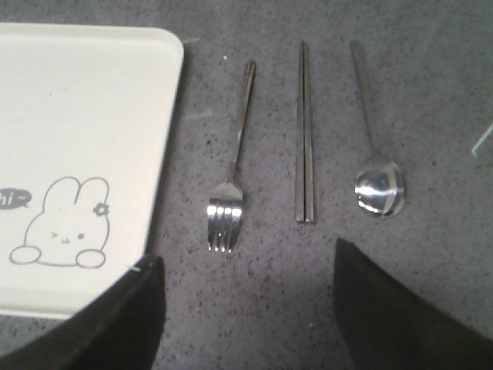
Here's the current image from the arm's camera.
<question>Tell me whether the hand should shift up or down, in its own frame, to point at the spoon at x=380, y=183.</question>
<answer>down</answer>
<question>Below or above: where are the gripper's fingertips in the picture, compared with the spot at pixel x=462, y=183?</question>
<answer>below</answer>
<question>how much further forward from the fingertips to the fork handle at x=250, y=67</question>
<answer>about 26.5 cm</answer>
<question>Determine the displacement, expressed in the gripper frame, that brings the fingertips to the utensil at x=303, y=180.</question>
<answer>right 4.2 cm / down 3.5 cm / forward 17.5 cm</answer>
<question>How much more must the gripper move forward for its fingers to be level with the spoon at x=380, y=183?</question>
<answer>about 17.2 cm</answer>
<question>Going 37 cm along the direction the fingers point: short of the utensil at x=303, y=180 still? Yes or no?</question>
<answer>no</answer>
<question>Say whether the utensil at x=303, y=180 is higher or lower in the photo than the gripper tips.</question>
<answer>higher</answer>
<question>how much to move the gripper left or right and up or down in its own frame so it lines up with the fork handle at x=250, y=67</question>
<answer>right 0.1 cm / up 4.2 cm</answer>
